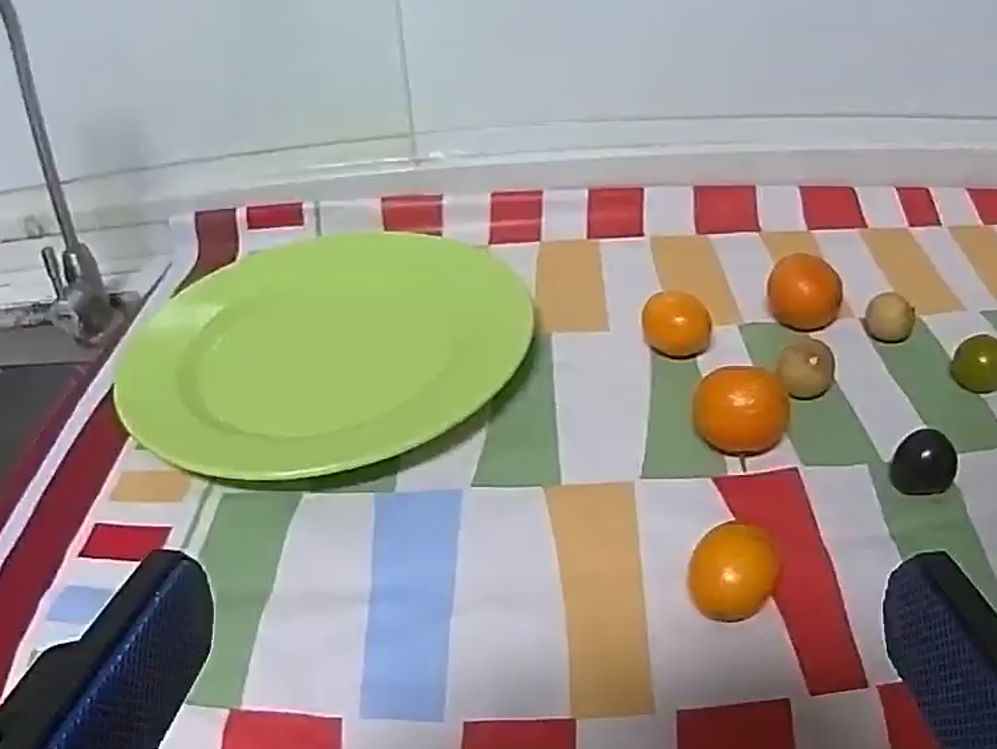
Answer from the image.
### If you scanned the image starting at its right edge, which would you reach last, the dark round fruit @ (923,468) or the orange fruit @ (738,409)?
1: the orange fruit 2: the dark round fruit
1: the orange fruit

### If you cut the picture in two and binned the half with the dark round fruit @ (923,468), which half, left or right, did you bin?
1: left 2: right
2: right

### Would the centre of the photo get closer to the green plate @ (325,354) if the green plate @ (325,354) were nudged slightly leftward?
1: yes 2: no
2: no

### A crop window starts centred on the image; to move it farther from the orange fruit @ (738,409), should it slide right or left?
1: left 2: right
1: left

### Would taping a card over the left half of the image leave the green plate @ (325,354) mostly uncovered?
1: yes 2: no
2: no

